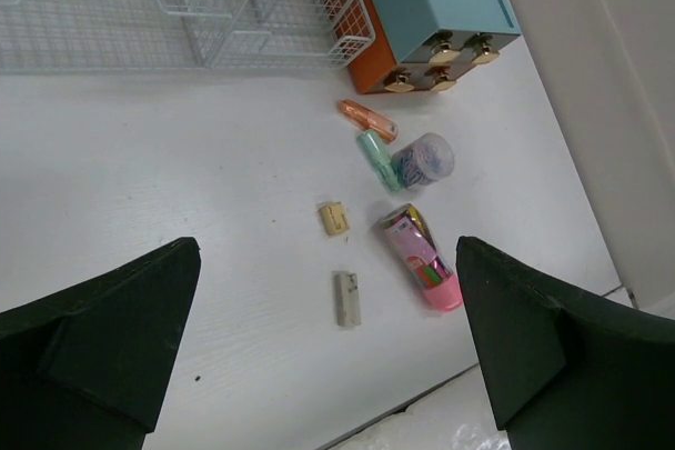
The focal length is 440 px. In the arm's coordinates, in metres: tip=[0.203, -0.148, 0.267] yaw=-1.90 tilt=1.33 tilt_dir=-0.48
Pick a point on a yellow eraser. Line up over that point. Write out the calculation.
Yellow eraser: at (332, 213)
Where the gripper would land: (168, 324)
Error right in the image: about 0.150 m
Error up in the image: about 0.122 m
Image right, in the arm's axes = (cos(yaw), sin(yaw)) = (cos(-1.90), sin(-1.90)) = (-0.323, -0.946)
Image up, in the arm's axes = (-sin(yaw), cos(yaw)) = (0.946, -0.323)
Move = error right * image right + error up * image up = 0.150 * (-0.323, -0.946) + 0.122 * (0.946, -0.323) = (0.067, -0.181) m
New position = tip + move = (0.203, -0.148) + (0.067, -0.181) = (0.270, -0.329) m
Length of the move = sqrt(0.067^2 + (-0.181)^2) = 0.193 m
Lined up before the move (within 0.02 m)? 0.193 >= 0.02, so no
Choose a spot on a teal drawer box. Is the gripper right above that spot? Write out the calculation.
Teal drawer box: at (443, 8)
Where the gripper would land: (168, 324)
Error right in the image: about 0.205 m
Error up in the image: about 0.321 m
Image right, in the arm's axes = (cos(yaw), sin(yaw)) = (cos(-1.90), sin(-1.90)) = (-0.323, -0.946)
Image up, in the arm's axes = (-sin(yaw), cos(yaw)) = (0.946, -0.323)
Move = error right * image right + error up * image up = 0.205 * (-0.323, -0.946) + 0.321 * (0.946, -0.323) = (0.237, -0.298) m
New position = tip + move = (0.203, -0.148) + (0.237, -0.298) = (0.440, -0.446) m
Length of the move = sqrt(0.237^2 + (-0.298)^2) = 0.381 m
Lined up (within 0.02 m)? 0.381 >= 0.02, so no
